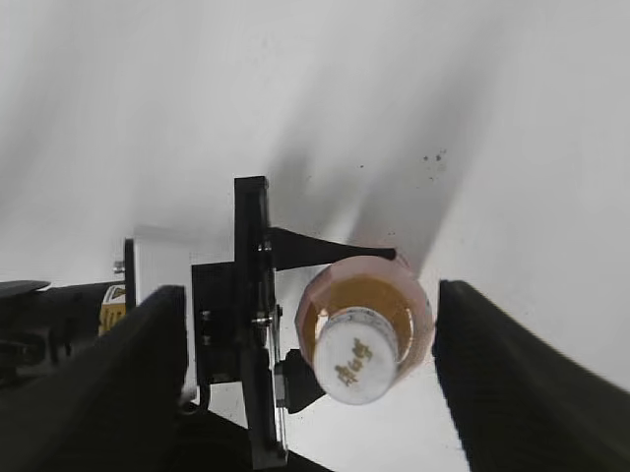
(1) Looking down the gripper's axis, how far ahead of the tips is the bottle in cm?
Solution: 4.0
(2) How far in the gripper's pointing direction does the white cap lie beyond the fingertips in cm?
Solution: 3.2
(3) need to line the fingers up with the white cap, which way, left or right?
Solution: right
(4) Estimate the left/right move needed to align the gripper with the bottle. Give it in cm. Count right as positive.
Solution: 1.9
